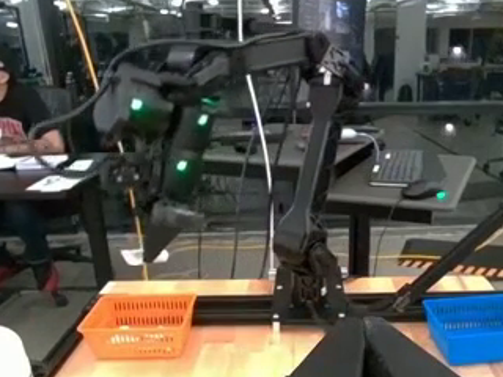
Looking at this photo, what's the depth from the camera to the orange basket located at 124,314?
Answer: 82.4 cm
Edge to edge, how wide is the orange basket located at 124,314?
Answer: 15.9 cm
